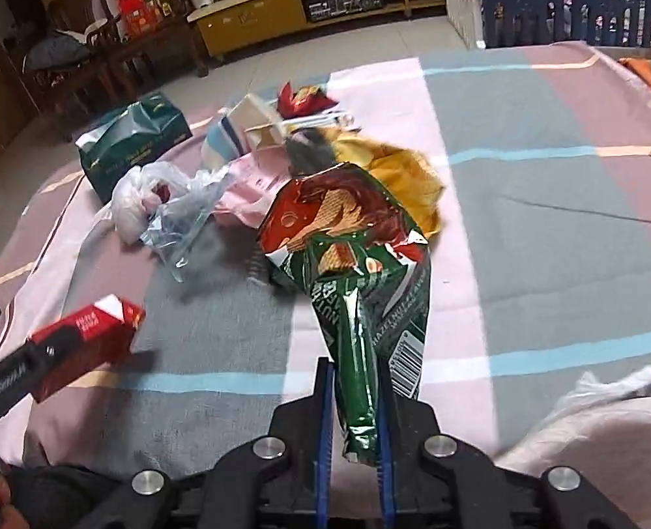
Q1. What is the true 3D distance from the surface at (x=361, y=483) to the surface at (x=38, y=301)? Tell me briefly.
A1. It comes to 43.0 cm.

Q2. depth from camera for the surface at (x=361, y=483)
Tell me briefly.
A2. Approximately 20.9 cm.

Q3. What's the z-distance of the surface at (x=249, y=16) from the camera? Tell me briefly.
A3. It's 197.5 cm away.

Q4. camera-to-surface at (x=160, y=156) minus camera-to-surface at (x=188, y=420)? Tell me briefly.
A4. Depth difference is 24.7 cm.

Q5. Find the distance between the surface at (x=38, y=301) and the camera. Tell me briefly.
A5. 40.2 cm, roughly.

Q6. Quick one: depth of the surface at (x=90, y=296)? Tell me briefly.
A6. That's 37.7 cm.

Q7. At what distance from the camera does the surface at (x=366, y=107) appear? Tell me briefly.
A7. Somewhere near 46.1 cm.

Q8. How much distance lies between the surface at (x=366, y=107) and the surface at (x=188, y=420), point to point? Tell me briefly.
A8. Just about 39.2 cm.

